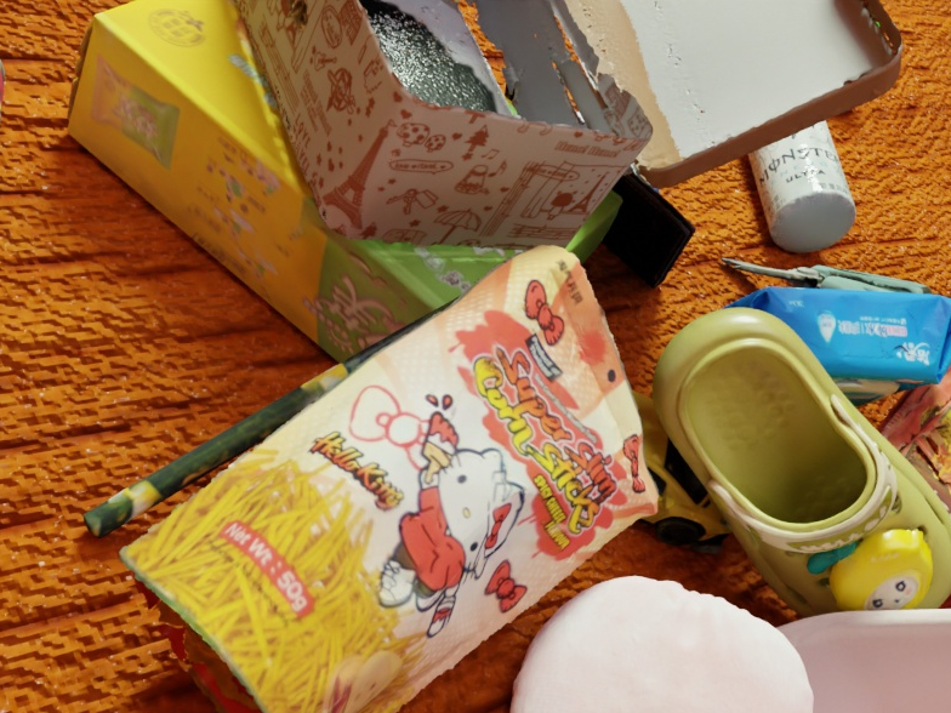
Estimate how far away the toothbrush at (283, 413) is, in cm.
43.2
